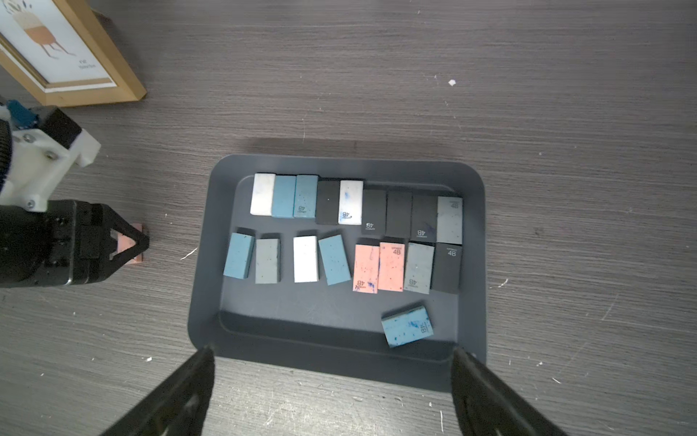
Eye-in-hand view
If y grows downward from the top of the photo, does the white eraser seen at x=303, y=242 have a bigger y than the small light-blue rectangular rubber eraser seen at x=407, y=327? Return JSON. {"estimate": "no"}
Which side of the photo, bottom or top, should a crop start from so that the white eraser seen at x=303, y=242 disappears before the small light-blue rectangular rubber eraser seen at x=407, y=327? Return JSON. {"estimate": "top"}
